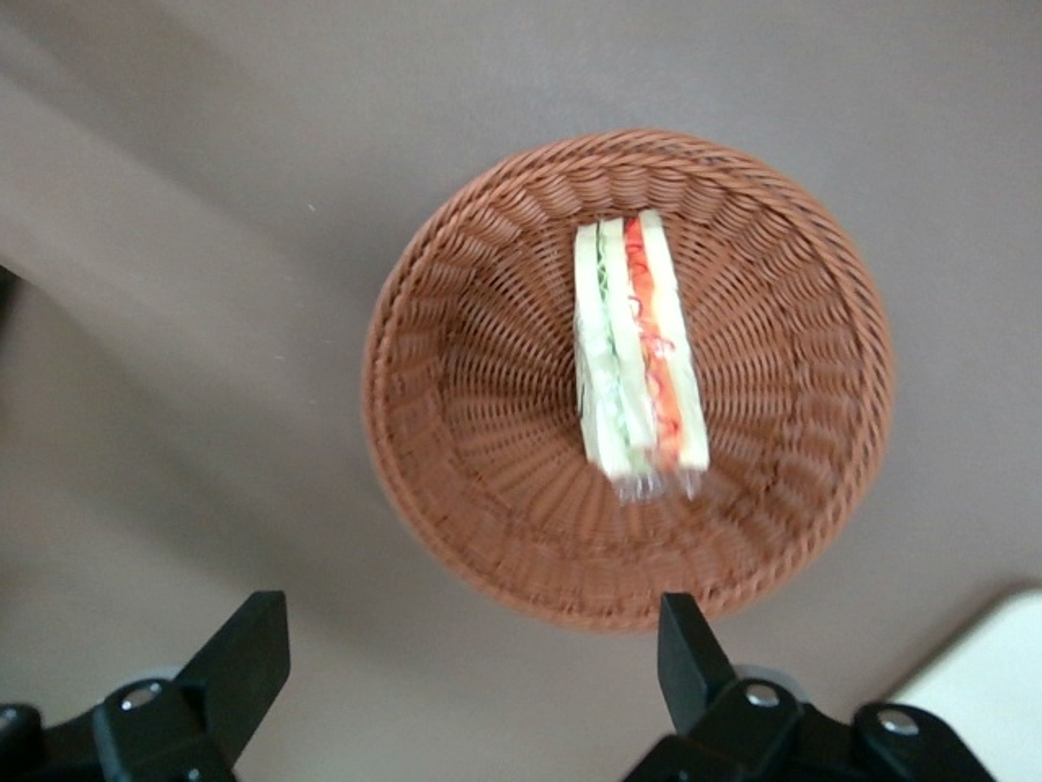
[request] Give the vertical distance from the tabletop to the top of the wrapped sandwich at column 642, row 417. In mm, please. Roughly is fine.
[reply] Its top is 135 mm up.
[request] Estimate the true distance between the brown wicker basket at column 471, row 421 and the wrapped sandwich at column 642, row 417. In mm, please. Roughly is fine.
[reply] Around 151 mm, point to point.
